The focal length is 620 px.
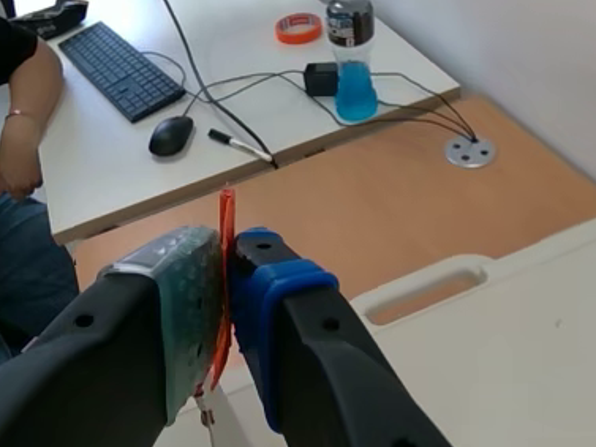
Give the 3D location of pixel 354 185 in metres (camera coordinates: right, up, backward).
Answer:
(0.083, 0.055, -0.918)

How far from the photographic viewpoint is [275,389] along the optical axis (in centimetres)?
10.7

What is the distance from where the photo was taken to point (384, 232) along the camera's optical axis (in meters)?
0.843

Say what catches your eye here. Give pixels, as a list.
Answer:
- orange handle (225, 231)

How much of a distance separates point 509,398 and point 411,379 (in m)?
0.066

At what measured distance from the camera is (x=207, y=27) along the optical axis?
1315mm

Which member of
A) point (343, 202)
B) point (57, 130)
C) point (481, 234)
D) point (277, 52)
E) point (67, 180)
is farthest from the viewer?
point (277, 52)

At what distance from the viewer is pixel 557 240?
0.503m

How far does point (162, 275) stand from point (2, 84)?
46.80 inches

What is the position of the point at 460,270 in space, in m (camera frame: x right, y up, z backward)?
(0.132, -0.039, -0.506)

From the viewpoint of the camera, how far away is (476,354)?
44.1 cm

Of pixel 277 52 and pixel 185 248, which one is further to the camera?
pixel 277 52

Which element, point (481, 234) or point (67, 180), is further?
point (67, 180)

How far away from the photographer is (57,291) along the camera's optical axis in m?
1.191

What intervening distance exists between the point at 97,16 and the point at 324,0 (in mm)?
526

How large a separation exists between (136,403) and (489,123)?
0.954 meters

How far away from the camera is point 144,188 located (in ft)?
3.147

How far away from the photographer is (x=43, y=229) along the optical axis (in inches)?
47.04
